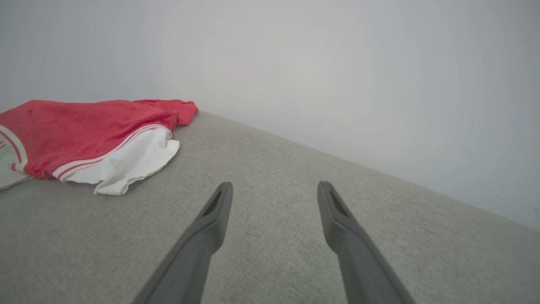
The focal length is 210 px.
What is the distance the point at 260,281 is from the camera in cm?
16.7

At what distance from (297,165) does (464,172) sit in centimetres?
31.0

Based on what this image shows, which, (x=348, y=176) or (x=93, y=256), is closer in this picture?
(x=93, y=256)

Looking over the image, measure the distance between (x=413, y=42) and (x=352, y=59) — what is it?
0.09 metres

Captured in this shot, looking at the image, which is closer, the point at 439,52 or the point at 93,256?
the point at 93,256

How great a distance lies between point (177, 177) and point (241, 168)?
8.1cm

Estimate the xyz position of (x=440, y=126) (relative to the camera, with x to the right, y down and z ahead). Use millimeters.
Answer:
(294, -43, 350)

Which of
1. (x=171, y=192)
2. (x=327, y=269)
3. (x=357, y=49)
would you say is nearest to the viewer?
(x=327, y=269)

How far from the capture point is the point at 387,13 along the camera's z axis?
320 millimetres

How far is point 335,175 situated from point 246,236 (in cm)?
15.8

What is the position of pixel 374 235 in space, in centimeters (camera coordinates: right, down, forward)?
(10.8, 8.6, 21.0)

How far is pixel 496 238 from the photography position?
22.2 centimetres

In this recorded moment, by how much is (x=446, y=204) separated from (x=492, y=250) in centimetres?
6.8

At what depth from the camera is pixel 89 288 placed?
15.8 centimetres

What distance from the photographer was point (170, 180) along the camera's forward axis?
256mm

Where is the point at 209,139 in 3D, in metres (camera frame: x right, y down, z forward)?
(-0.101, -0.019, 0.351)

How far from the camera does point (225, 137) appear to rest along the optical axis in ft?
1.19

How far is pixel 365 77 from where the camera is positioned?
14.79 inches

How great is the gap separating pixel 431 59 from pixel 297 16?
0.791 ft

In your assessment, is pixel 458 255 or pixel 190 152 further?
pixel 190 152

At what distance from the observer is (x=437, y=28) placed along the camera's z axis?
0.30m

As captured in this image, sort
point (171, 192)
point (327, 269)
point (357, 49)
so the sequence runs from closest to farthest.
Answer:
point (327, 269), point (171, 192), point (357, 49)

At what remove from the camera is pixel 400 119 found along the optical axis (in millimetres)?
376
